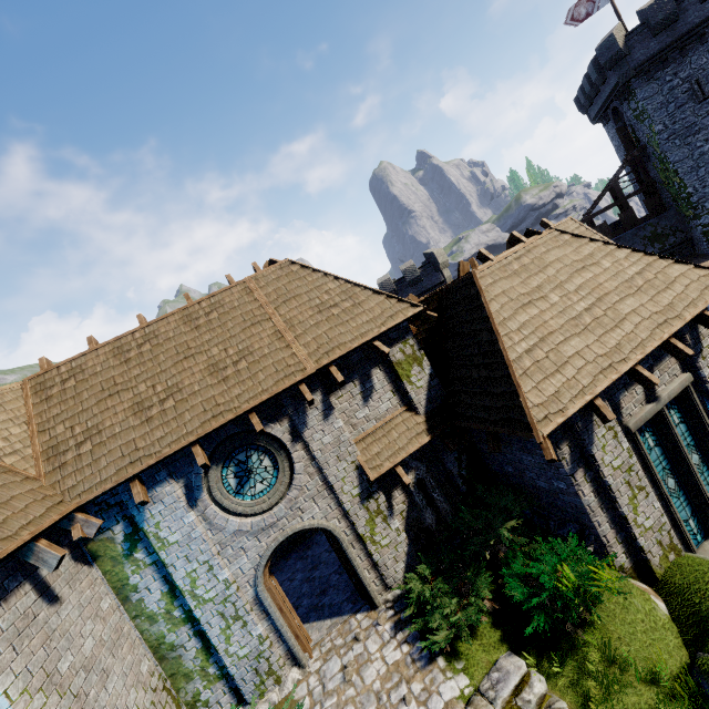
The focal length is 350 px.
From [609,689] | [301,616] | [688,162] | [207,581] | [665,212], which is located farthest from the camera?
[665,212]

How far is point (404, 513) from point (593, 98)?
38593 mm

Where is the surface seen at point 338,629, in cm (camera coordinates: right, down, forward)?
(-40, 683, 880)

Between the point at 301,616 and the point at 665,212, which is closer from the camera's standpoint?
the point at 301,616

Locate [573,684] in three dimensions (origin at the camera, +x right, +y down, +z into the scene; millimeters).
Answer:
(3831, 5771, 6207)

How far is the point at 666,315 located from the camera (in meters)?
7.99

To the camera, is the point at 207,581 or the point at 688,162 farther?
the point at 688,162

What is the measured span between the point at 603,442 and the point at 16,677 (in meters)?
10.3

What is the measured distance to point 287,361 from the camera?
28.3 feet

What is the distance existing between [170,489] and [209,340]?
357 centimetres

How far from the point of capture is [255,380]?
8.38 m

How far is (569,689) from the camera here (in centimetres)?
616

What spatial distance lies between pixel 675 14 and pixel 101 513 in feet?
129

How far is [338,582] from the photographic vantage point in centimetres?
1048

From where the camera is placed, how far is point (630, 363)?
23.9 feet

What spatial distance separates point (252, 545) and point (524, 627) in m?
5.92

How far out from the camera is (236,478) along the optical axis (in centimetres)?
843

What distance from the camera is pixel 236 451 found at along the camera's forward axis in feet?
27.8

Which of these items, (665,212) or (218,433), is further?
(665,212)

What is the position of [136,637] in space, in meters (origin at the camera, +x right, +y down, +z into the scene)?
(-4.56, 5.93, 7.42)

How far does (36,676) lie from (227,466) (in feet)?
13.6

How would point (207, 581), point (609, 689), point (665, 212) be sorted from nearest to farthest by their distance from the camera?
point (609, 689), point (207, 581), point (665, 212)

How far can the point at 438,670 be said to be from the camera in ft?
22.5
